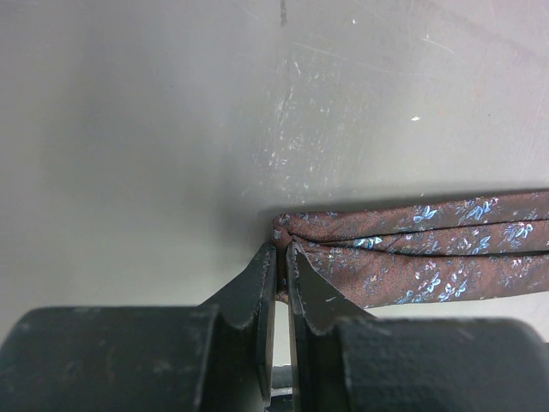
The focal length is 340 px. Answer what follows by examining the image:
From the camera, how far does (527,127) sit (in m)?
0.17

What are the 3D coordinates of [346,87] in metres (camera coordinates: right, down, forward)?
(0.027, -0.047, 0.131)

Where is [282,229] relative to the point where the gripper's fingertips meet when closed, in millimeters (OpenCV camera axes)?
(1, -9, -4)

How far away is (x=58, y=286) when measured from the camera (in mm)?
126

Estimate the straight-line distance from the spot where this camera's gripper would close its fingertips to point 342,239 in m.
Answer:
0.03

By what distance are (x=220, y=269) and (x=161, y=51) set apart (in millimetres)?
88

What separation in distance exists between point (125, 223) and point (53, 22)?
66mm

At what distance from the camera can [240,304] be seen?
0.08m

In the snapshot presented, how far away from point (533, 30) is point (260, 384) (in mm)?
184

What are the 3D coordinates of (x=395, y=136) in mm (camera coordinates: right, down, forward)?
(51, -31, 148)

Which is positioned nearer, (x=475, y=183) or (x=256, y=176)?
(x=256, y=176)

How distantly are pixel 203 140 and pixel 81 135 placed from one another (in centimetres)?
4.0

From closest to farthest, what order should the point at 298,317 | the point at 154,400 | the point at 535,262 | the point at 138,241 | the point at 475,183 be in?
1. the point at 154,400
2. the point at 298,317
3. the point at 138,241
4. the point at 475,183
5. the point at 535,262

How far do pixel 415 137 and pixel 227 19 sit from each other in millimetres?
95

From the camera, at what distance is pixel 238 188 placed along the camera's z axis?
133 mm

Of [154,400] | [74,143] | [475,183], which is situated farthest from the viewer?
[475,183]

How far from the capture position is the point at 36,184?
0.11 metres

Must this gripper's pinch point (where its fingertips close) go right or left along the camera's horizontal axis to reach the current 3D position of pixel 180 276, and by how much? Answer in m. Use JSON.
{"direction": "left", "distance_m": 0.042}

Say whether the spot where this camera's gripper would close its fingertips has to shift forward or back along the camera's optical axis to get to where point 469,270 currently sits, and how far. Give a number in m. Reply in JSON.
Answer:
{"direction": "forward", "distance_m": 0.042}

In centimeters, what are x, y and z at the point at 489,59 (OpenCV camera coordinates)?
(9.4, -6.5, 14.8)

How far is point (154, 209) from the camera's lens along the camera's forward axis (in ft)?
0.41

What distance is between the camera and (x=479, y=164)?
171 millimetres

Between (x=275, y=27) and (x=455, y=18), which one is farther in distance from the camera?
(x=455, y=18)

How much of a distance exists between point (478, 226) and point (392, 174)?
0.225ft

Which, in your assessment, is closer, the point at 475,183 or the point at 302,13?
the point at 302,13

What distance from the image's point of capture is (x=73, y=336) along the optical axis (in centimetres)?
3.3

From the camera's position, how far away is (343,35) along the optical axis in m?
0.12
